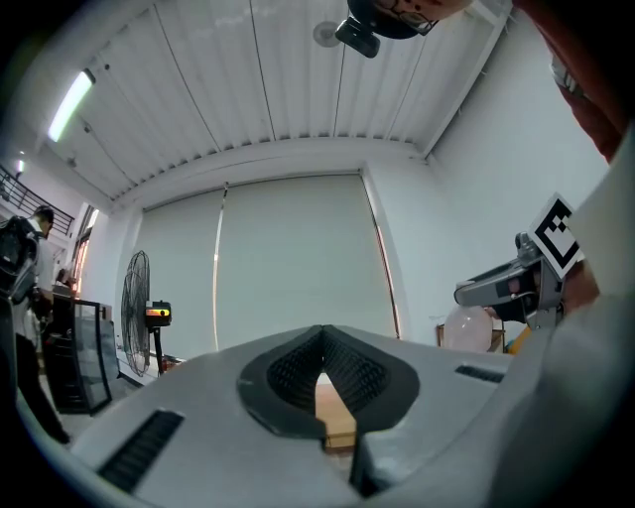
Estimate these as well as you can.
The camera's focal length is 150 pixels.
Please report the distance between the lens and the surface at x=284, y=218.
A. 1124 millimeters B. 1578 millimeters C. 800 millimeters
B. 1578 millimeters
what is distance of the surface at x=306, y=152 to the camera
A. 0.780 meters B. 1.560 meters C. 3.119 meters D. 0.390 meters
B. 1.560 meters
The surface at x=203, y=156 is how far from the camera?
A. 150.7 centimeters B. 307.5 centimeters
A. 150.7 centimeters
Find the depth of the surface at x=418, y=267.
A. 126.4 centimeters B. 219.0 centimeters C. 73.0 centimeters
A. 126.4 centimeters
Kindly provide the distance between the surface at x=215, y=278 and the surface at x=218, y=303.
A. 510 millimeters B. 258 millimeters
B. 258 millimeters
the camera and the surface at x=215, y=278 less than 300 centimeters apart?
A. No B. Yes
B. Yes
